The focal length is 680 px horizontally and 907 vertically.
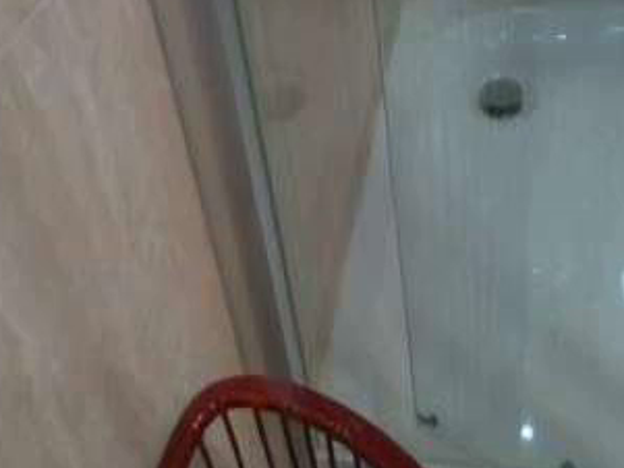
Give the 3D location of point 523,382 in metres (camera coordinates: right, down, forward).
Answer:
(0.174, 0.092, 0.548)

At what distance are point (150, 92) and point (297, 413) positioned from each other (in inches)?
6.58

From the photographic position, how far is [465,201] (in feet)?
1.674

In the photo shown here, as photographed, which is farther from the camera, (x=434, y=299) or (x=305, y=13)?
(x=434, y=299)

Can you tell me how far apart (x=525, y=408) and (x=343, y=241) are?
19.4cm

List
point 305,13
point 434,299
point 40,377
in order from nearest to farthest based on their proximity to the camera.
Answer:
1. point 40,377
2. point 305,13
3. point 434,299

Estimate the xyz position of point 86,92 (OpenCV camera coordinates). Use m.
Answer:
(-0.114, -0.054, 0.348)

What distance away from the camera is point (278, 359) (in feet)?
1.766

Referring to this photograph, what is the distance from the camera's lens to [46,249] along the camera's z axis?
321 millimetres

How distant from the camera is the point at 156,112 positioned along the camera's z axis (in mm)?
411

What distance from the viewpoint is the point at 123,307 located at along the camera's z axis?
1.254ft

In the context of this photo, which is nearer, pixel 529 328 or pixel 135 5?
pixel 135 5

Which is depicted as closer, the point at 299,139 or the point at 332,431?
the point at 332,431

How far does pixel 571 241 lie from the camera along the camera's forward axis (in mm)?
513

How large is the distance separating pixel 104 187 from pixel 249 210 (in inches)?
5.09

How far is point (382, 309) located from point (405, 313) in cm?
1.9

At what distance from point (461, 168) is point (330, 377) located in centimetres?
17.4

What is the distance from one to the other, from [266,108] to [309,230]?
82 millimetres

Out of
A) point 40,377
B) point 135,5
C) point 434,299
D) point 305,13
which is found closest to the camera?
point 40,377

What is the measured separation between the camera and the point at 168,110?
425 millimetres

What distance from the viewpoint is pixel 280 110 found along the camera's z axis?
45.9cm

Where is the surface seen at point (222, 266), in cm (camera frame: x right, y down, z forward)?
(-6.5, 1.8, 49.1)

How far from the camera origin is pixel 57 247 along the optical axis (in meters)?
0.328
